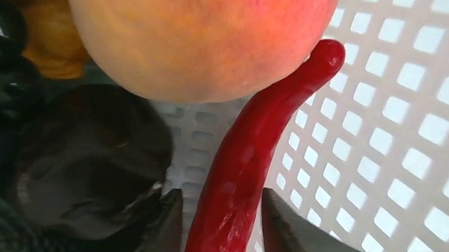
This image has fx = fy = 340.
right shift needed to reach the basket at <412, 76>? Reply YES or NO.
YES

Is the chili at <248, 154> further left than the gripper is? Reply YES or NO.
NO

